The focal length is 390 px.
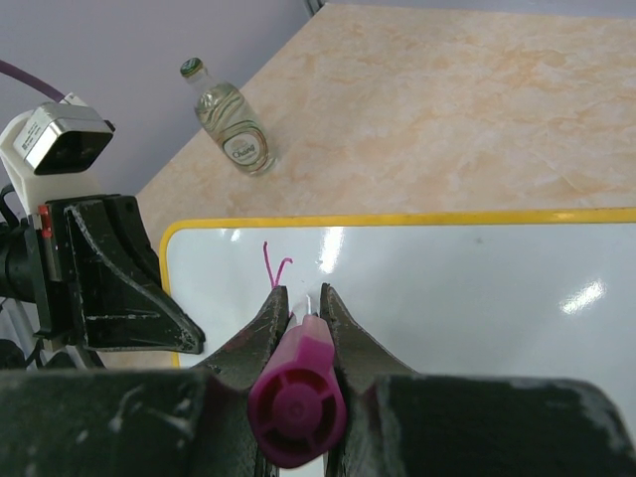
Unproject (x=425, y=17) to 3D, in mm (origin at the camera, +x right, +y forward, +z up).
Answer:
(170, 608, 354)

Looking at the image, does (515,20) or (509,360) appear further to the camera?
(515,20)

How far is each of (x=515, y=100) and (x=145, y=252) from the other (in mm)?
430

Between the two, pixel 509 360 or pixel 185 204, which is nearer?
pixel 509 360

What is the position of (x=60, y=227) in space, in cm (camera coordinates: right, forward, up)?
(-16.0, 23.9, 0.9)

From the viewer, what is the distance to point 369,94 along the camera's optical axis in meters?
0.558

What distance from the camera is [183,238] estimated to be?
9.68 inches

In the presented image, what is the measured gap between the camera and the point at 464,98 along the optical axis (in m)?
0.483

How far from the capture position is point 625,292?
0.146m

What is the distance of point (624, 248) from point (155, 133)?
27.70 inches

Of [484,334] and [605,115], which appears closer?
[484,334]

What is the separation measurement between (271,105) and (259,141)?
15.6 centimetres

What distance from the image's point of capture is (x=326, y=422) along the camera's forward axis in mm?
63

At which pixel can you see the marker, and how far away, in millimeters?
(298,407), 63 millimeters

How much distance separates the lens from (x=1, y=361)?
0.369 m

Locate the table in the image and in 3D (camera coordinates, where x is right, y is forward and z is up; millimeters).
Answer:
(477, 99), at (196, 475, 174)

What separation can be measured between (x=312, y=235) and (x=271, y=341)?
114 millimetres

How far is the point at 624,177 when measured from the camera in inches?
14.01

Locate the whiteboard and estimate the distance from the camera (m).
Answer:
(477,288), 0.175 m

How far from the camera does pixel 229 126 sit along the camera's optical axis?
18.97 inches
